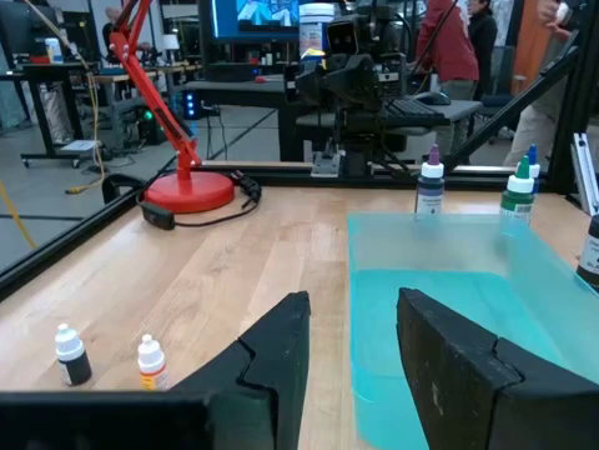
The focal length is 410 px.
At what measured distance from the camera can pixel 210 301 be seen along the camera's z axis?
1.343 feet

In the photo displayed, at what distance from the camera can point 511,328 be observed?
35.6cm

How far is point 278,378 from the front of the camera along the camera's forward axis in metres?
0.063

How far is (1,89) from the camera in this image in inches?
209.74

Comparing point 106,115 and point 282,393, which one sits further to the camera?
point 106,115

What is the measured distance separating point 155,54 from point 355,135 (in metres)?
5.334

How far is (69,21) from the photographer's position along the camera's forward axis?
13.266ft

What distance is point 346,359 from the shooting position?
32.8 cm

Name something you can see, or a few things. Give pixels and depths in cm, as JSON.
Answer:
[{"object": "green tray", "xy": [497, 300], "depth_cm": 39.6}]

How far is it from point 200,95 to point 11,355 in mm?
1047

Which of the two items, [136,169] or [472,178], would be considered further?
[136,169]

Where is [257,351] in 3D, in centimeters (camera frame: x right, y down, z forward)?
(-0.7, 2.2, 7.0)

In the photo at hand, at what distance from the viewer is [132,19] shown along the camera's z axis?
0.676 m

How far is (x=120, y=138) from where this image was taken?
4.233 m

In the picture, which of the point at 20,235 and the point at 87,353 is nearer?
the point at 87,353

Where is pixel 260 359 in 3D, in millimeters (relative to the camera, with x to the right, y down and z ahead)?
(-7, 22, 68)

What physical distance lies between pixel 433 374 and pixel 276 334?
33 mm

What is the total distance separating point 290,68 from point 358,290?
364 mm
